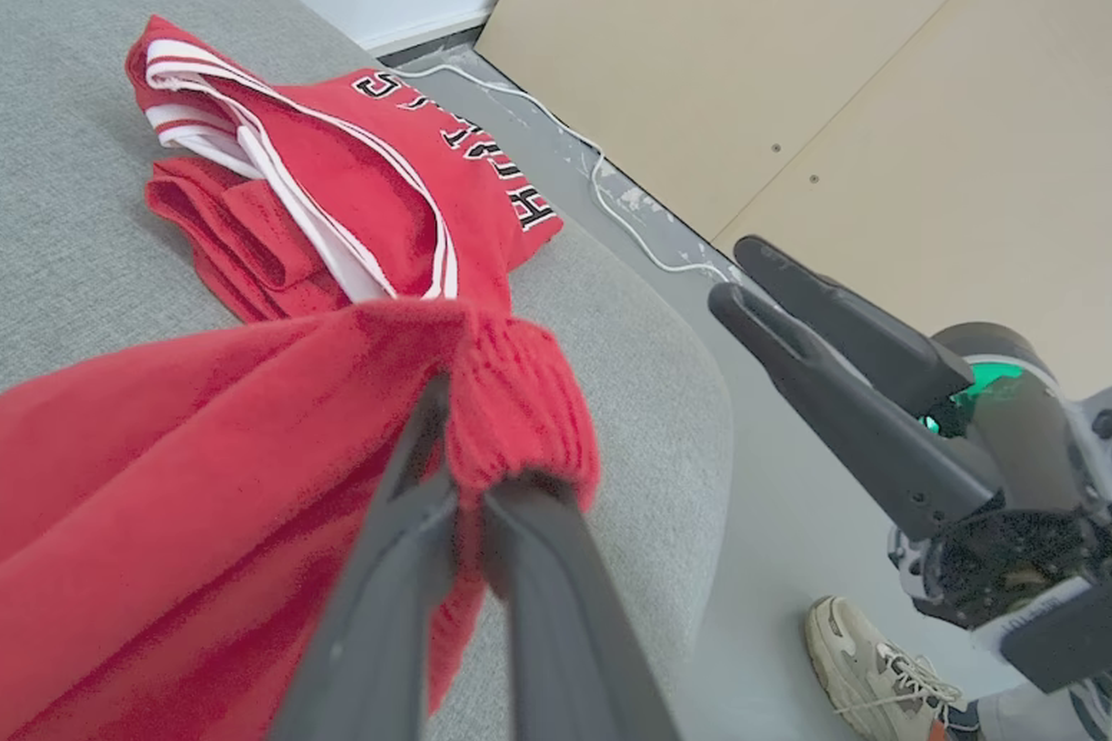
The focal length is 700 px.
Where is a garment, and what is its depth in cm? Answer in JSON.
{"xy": [344, 199], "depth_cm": 32.5}
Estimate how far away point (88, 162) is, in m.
0.33
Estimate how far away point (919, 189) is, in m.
0.91
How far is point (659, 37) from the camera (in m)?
1.03
